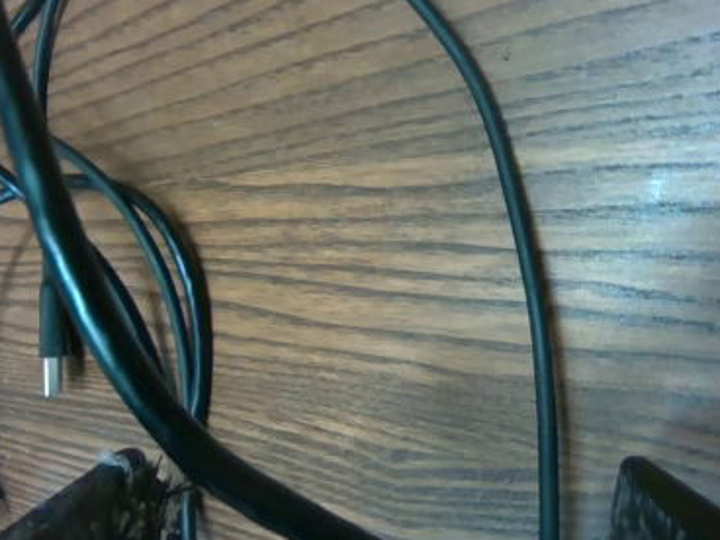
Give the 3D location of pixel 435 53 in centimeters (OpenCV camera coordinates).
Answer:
(1.8, -5.2, 15.1)

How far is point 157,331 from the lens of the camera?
0.678 feet

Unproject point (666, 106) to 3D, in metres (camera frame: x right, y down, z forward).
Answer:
(0.062, -0.033, 0.124)

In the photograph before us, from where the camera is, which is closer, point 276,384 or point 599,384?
point 599,384

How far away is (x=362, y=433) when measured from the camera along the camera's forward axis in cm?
16.6

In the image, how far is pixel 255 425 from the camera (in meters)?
0.19

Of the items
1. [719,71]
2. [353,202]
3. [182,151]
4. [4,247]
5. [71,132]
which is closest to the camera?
[719,71]

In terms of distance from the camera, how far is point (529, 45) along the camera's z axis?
13.8cm

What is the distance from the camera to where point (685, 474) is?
0.409 feet

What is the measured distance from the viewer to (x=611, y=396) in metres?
0.13

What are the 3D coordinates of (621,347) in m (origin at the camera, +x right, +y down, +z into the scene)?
(0.055, 0.016, 0.130)

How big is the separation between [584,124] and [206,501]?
0.15 m

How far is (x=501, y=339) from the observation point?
0.14m

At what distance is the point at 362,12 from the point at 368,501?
0.13 m

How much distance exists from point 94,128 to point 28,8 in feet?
0.18

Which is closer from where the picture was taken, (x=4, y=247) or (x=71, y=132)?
(x=71, y=132)

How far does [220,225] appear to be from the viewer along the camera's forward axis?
0.19 meters

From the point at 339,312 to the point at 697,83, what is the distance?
9.9 centimetres

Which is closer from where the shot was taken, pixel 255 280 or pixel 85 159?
pixel 255 280

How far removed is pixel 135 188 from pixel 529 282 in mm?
135

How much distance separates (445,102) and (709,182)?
61 mm

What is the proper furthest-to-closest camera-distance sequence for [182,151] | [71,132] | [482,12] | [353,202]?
1. [71,132]
2. [182,151]
3. [353,202]
4. [482,12]

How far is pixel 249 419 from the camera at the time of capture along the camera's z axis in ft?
0.61
